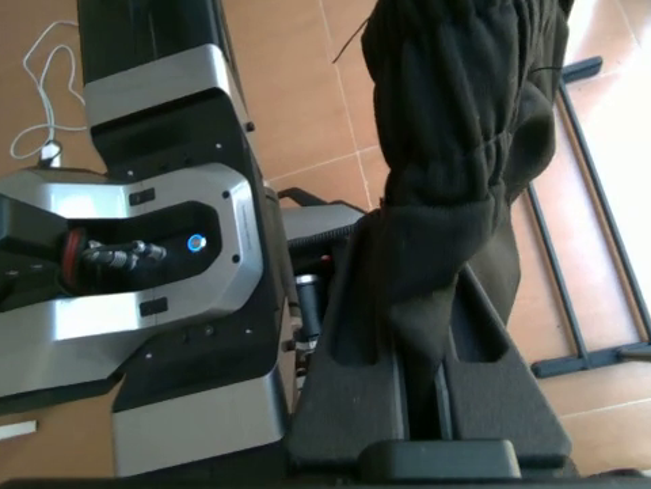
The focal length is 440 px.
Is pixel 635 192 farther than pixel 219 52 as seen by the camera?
Yes

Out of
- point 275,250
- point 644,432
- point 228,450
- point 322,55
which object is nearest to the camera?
point 228,450

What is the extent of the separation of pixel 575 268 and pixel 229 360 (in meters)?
1.049

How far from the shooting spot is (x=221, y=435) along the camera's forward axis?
1.102 ft

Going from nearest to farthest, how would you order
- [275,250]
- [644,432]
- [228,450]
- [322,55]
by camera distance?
[228,450], [275,250], [644,432], [322,55]

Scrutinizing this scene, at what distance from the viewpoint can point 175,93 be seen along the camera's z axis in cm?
43.0

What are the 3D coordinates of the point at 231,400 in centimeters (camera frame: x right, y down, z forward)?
(-7.2, 12.0, 34.3)

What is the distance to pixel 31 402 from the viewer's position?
393 mm

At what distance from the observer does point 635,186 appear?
1091 millimetres

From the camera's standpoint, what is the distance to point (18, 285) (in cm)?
36.6

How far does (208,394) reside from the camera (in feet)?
1.138

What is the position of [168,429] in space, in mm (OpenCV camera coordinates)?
(-120, 143, 347)

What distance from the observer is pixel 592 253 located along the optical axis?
1.104 meters

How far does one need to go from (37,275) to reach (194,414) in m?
0.162

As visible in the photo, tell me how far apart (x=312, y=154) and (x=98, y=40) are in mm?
890

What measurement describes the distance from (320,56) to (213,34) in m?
1.035

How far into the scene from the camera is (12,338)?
37.0cm

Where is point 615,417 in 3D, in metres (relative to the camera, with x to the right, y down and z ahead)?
(0.734, 0.439, 1.037)

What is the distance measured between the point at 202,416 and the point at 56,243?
16.7 centimetres

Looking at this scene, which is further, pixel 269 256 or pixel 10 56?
pixel 10 56

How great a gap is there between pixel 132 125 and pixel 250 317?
0.733ft

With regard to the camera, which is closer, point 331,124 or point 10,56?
point 331,124

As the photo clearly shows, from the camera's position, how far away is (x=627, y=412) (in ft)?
3.376
